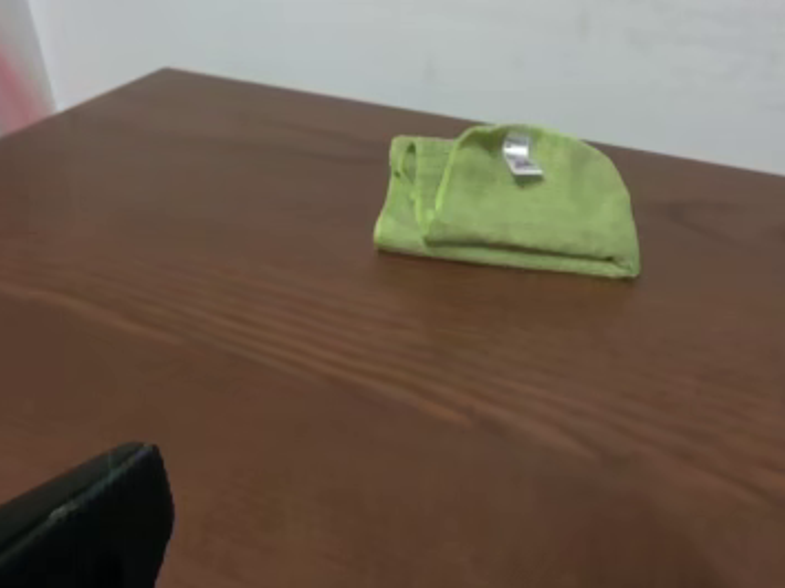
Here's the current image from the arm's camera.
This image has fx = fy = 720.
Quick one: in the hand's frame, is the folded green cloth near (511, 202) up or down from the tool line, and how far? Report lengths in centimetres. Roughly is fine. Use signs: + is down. 12
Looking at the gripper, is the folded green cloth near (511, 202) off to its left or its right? right
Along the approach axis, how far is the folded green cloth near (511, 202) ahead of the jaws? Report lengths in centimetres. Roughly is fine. 36
